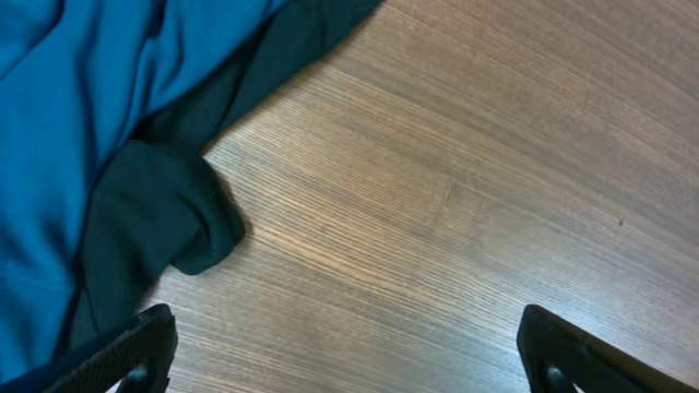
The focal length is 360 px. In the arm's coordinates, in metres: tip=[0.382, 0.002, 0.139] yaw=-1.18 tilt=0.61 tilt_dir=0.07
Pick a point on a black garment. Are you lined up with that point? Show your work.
Black garment: at (164, 222)
Going straight down, the gripper lands at: (300, 272)
Offset right in the image ≈ -0.077 m
Offset up in the image ≈ 0.031 m
Image right, in the arm's axes = (cos(yaw), sin(yaw)) = (cos(-1.18), sin(-1.18)) = (0.381, -0.925)
Image up, in the arm's axes = (-sin(yaw), cos(yaw)) = (0.925, 0.381)
Move = offset right × image right + offset up × image up = -0.077 × (0.381, -0.925) + 0.031 × (0.925, 0.381) = (-0.001, 0.083) m
Target = tip + move = (0.382, 0.002) + (-0.001, 0.083) = (0.381, 0.085) m
Length of the move = √((-0.001)² + 0.083²) = 0.083 m
Lined up (within 0.02 m)? 0.083 ≥ 0.02, so no
